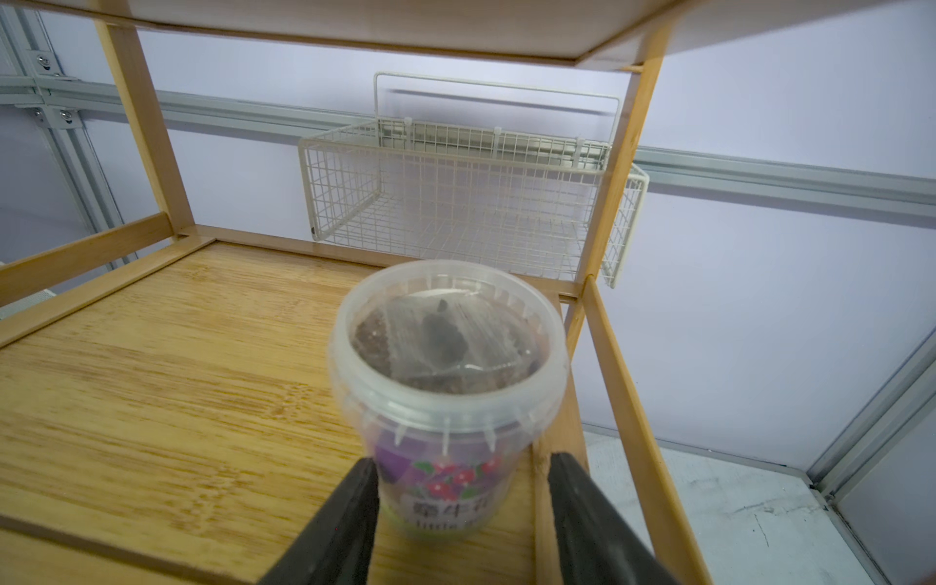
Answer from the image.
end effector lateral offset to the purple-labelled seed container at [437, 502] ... left 0.8 centimetres
